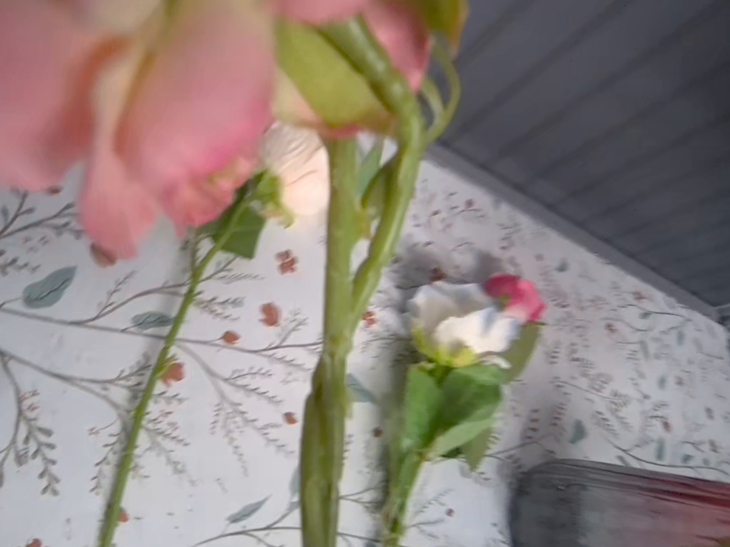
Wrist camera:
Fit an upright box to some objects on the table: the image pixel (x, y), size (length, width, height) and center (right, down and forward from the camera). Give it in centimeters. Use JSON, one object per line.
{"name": "white artificial rose", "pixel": [453, 325], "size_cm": [5.7, 5.2, 7.0], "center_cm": [6.2, 4.1, 35.0]}

